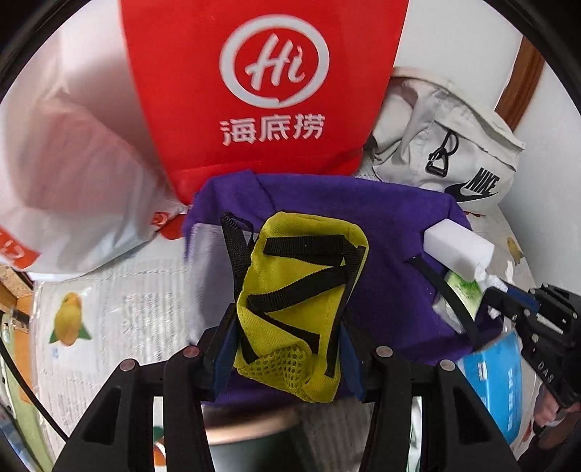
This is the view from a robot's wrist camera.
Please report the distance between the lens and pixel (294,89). About 14.9 centimeters.
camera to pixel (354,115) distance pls About 18.3 centimeters.
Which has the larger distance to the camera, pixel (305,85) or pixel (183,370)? Pixel (305,85).
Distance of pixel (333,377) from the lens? About 9.6 centimeters.
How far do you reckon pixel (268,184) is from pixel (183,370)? About 19.4 centimeters.
